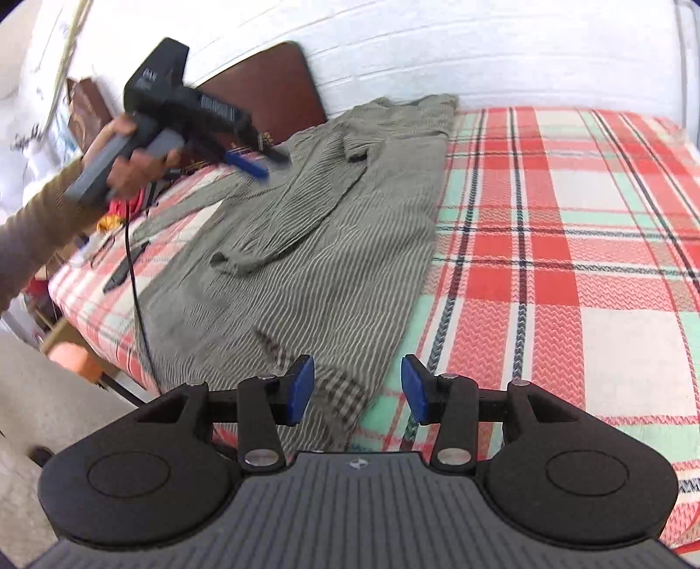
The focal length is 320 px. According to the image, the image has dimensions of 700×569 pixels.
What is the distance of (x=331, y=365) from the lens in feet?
0.688

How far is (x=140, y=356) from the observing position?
0.320 meters

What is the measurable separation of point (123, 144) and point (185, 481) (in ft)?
0.893

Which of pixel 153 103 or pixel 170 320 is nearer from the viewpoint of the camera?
pixel 153 103

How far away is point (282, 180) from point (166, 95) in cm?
31.0

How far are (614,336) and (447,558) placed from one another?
0.210m

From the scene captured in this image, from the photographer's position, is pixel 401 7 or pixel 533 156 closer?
pixel 533 156

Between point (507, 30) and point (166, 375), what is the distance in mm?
744

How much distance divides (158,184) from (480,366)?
3.491 ft

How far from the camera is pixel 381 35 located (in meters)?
0.508

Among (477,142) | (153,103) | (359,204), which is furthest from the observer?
(477,142)

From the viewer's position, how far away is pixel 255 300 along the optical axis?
300 millimetres

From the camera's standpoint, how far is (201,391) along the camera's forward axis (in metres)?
0.084

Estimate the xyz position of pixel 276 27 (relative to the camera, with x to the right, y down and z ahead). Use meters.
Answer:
(-0.181, -0.578, 0.544)

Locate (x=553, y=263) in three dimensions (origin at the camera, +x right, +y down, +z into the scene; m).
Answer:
(0.159, -0.019, 0.232)

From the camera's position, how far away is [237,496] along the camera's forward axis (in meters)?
0.045

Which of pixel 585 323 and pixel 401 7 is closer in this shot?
pixel 585 323

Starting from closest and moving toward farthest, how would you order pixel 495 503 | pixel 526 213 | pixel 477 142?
1. pixel 495 503
2. pixel 526 213
3. pixel 477 142

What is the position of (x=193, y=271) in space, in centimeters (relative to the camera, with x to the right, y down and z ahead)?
(-21.6, -2.0, 39.4)

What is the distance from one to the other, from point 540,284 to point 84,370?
3.702 feet

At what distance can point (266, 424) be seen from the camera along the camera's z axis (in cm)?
7.0

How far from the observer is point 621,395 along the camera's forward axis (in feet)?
0.463

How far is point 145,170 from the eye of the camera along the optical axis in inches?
9.07
